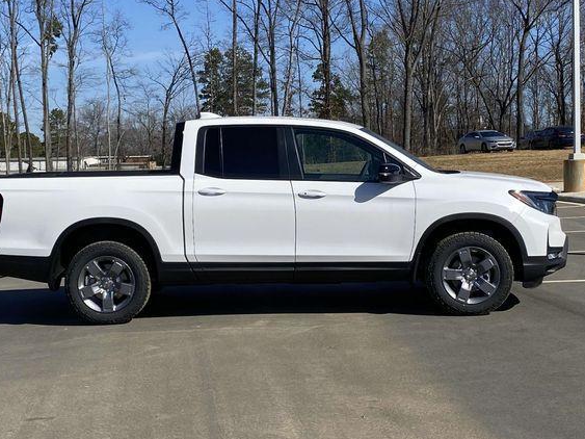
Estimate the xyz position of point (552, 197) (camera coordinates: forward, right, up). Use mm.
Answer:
(6781, 2586, 223)

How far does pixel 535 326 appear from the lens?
6.32 metres

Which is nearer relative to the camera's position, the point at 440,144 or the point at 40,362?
the point at 40,362

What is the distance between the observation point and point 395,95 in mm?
69316

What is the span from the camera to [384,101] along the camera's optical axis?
2749 inches

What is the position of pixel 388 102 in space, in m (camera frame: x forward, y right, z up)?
(68.57, 9.63, 11.78)

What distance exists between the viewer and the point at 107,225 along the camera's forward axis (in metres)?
6.64

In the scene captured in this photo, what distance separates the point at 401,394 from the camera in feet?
15.4

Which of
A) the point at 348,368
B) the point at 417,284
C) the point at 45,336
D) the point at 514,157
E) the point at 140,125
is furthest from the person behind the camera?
the point at 140,125

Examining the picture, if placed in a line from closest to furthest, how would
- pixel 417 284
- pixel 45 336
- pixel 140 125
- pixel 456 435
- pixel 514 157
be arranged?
pixel 456 435
pixel 45 336
pixel 417 284
pixel 514 157
pixel 140 125

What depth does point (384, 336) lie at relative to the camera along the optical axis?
20.0 ft

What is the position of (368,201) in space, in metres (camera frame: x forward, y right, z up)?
(6.50, 0.72, 0.17)

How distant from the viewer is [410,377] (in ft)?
16.5

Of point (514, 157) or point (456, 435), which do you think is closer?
point (456, 435)

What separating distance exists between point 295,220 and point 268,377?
1827mm

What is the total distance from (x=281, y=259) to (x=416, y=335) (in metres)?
1.45

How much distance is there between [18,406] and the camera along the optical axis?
15.2ft

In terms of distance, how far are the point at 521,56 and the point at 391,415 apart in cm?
5322

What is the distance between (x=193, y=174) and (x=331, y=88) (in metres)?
56.0

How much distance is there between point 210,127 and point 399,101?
64.8 meters

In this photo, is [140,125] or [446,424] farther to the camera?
[140,125]

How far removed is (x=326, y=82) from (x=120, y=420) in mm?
38387

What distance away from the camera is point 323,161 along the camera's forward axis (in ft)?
21.9
